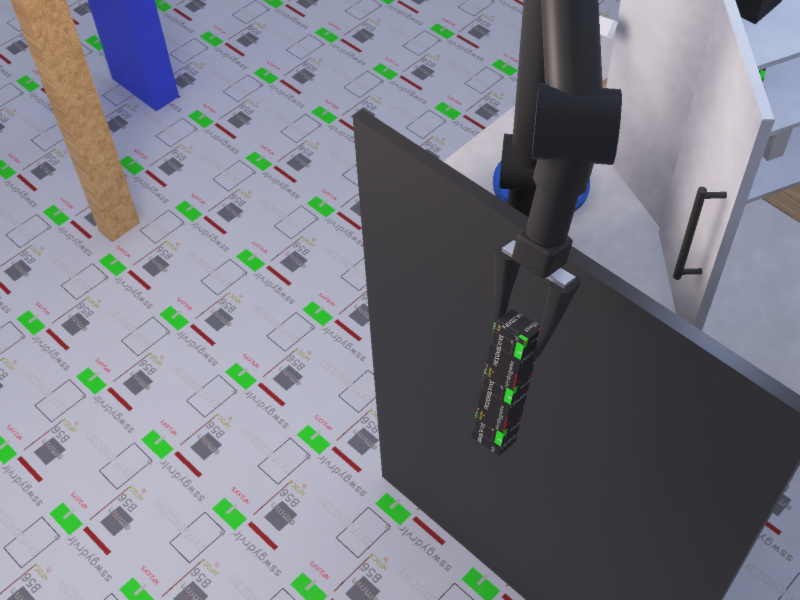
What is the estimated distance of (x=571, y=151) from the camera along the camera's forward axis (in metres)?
1.051

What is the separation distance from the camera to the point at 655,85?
4.913 feet

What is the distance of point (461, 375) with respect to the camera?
1739 mm

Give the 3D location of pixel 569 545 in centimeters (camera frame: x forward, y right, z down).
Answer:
(184.1, 29.4, 42.6)

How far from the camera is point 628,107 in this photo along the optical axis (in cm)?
159.3

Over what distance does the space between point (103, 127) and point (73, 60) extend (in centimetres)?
21.3

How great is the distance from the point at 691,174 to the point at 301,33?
6.796 ft

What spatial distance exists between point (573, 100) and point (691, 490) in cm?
64.8

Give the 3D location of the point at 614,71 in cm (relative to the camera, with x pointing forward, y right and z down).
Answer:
(159.6, 32.2, -34.3)

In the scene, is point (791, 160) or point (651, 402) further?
point (791, 160)

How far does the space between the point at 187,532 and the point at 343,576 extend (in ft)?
1.155

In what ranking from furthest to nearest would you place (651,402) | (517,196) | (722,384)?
(517,196) → (651,402) → (722,384)

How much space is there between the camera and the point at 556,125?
1038mm

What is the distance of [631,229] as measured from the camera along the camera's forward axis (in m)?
1.628

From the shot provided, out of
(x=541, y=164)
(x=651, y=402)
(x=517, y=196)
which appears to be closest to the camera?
(x=541, y=164)

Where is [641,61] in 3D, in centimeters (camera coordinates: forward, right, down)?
(151.2, 34.4, -34.0)

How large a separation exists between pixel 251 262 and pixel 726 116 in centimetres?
165.1

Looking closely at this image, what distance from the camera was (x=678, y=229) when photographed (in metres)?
1.496

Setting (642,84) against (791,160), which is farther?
(791,160)

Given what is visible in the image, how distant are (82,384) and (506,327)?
1.541m

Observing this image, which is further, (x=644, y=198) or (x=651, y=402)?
(x=644, y=198)

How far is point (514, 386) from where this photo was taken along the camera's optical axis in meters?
1.274

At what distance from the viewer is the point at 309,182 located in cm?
288.0
